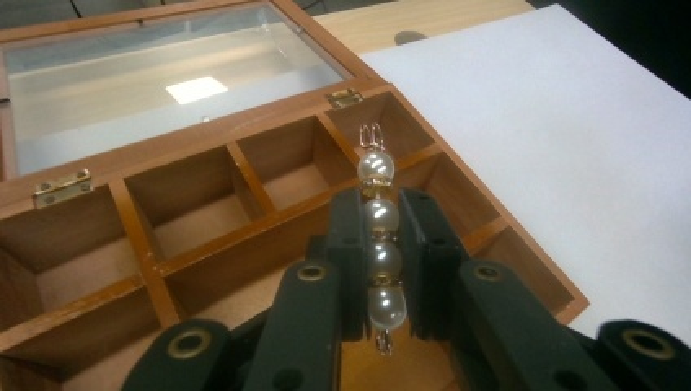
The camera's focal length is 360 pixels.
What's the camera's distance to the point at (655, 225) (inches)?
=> Maybe 12.0 in.
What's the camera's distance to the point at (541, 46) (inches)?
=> Maybe 16.8 in.
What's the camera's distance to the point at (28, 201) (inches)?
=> Maybe 6.9 in.
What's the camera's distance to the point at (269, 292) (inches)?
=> Maybe 8.6 in.
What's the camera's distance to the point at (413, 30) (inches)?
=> Maybe 17.1 in.
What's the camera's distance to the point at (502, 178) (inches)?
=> Maybe 11.9 in.
